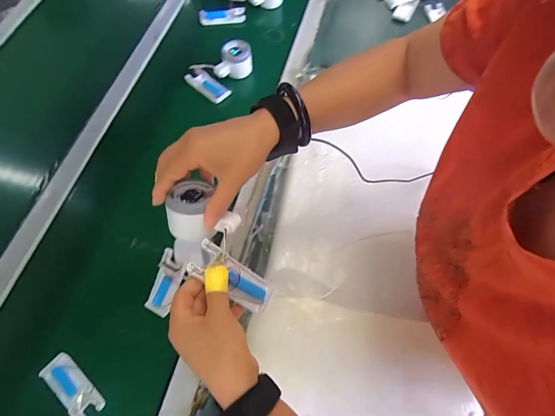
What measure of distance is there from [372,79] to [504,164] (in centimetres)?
17.8

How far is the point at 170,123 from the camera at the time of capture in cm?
71.6

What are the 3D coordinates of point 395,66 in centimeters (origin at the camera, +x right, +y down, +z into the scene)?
(13.2, -15.7, 36.3)

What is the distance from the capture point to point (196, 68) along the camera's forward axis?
0.699 m

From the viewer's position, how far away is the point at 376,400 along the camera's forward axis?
17.19 inches

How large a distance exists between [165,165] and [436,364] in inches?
18.17

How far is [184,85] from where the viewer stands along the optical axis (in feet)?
2.380

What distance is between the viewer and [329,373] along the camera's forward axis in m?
0.456

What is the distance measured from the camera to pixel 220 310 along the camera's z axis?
0.965 feet

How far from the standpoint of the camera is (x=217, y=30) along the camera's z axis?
0.803m

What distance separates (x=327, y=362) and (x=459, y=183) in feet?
1.051

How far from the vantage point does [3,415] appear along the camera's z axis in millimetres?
483

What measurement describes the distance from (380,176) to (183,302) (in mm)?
458

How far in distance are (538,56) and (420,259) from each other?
0.206m

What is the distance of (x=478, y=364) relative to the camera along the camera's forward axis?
0.222 metres

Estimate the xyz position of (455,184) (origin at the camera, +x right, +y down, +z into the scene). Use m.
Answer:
(0.172, -0.022, 0.305)

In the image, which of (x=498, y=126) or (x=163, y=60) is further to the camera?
(x=163, y=60)

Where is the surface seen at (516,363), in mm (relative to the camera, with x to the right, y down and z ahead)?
(153, 100, 193)

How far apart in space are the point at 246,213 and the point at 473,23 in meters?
0.387

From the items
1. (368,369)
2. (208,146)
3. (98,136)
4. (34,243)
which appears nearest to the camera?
(208,146)

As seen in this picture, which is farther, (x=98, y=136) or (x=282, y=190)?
(x=98, y=136)

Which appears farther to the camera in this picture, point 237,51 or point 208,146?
point 237,51

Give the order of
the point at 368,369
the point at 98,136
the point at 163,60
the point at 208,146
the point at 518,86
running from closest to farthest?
the point at 518,86 → the point at 208,146 → the point at 368,369 → the point at 98,136 → the point at 163,60
